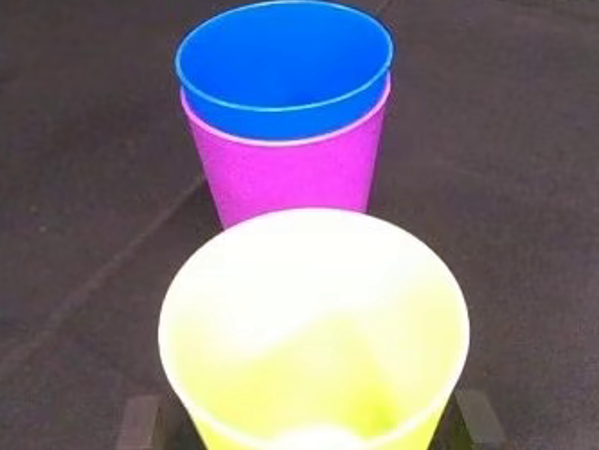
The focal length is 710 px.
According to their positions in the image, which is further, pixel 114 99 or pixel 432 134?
pixel 114 99

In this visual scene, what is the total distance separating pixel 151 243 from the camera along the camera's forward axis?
282mm

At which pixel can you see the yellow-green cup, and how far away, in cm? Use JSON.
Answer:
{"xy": [315, 373], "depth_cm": 19.4}

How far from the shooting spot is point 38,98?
361 millimetres

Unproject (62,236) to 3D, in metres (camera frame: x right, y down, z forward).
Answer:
(-0.097, 0.005, 0.286)

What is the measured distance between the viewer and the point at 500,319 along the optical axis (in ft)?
0.821

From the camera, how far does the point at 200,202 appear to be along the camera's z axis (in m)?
0.299

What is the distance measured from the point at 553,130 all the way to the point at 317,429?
0.190m

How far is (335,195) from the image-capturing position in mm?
215

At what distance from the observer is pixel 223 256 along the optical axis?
16.3 centimetres

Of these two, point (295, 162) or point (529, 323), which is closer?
point (295, 162)

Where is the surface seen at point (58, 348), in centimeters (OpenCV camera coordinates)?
(-8.5, 4.3, 24.6)

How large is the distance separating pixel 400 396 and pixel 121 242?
0.145m

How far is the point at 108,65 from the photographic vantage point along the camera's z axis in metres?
0.383

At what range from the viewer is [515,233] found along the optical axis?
279 mm

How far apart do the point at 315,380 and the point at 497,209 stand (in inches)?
5.09

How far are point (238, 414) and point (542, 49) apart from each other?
10.87 inches

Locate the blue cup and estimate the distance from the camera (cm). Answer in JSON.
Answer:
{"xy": [281, 69], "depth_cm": 24.1}

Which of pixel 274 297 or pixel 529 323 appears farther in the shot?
pixel 529 323
